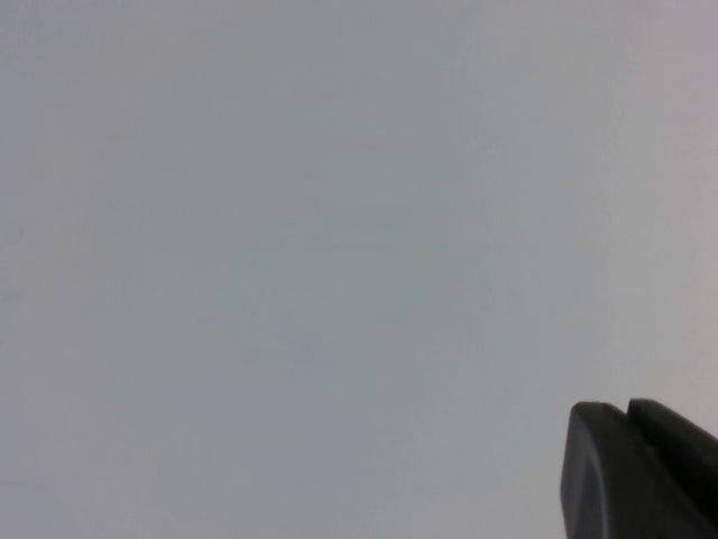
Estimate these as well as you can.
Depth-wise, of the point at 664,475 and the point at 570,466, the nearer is the point at 664,475.
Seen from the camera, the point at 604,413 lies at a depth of 10.4 cm.
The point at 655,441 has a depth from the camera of 9.5 cm.
